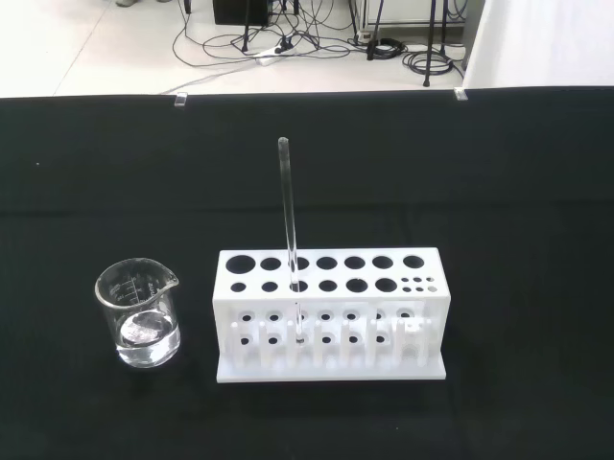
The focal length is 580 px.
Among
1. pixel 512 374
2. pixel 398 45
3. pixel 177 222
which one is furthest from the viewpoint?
pixel 398 45

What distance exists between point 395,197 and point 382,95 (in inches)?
12.06

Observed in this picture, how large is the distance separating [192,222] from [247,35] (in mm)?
2582

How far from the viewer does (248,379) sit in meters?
0.588

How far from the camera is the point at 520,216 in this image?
791 mm

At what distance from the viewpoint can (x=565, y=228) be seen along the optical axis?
77.2 cm

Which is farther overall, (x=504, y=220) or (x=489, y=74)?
(x=489, y=74)

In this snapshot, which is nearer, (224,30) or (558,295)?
(558,295)

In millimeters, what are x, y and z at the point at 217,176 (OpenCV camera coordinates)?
(-136, -80, 864)

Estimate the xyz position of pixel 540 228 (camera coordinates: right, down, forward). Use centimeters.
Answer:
(30.2, -0.3, 77.2)

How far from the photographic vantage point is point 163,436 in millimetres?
546

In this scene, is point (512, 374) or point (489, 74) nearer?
point (512, 374)

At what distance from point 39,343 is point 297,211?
0.353m

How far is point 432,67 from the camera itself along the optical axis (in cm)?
286.7

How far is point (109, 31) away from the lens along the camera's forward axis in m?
3.216

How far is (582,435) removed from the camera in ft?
1.788

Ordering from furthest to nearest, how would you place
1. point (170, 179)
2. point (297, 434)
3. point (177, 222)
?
1. point (170, 179)
2. point (177, 222)
3. point (297, 434)

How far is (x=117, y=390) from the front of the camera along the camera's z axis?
1.917 feet

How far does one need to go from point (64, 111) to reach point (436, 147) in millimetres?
631

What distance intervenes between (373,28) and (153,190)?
249.9 centimetres

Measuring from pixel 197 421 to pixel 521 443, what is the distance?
300 millimetres

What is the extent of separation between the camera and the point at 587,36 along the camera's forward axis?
142.4cm

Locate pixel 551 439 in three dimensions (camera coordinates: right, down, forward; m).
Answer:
(0.221, 0.192, 0.543)
